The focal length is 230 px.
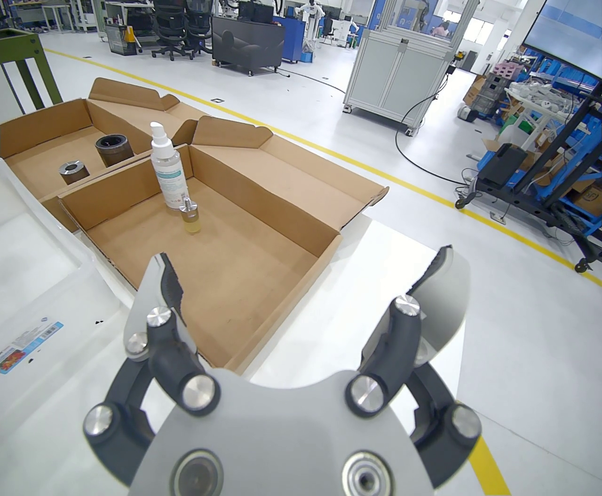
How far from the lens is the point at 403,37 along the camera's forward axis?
2.178 metres

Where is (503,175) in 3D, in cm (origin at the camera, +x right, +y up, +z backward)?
(163.8, 49.2, -163.1)

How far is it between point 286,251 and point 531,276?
1.838m

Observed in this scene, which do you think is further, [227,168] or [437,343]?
[227,168]

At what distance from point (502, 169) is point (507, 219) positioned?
1.396 ft

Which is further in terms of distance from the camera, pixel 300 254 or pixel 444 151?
pixel 444 151

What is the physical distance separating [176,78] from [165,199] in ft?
11.302

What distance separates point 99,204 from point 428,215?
1.792 metres

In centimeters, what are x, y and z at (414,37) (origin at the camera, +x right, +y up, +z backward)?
(124.7, 207.0, -214.3)

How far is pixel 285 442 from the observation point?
4.9 centimetres

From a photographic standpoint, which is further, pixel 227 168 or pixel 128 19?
pixel 128 19

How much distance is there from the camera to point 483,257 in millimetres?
1378

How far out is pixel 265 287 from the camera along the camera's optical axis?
31.7 cm

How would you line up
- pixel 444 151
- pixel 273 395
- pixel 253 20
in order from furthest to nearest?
pixel 253 20
pixel 444 151
pixel 273 395

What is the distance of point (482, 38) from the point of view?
506.5cm

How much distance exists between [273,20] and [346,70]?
7.606ft

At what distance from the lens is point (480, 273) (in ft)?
4.204

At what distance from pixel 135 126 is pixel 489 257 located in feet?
6.173

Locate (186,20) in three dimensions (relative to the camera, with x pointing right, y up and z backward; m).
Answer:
(-1.731, 3.581, -3.447)

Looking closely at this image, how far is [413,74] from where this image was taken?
232.0cm

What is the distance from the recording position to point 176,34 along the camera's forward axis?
348.6cm

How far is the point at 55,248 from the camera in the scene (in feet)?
1.022

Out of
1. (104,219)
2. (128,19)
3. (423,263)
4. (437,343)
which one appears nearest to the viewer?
(437,343)
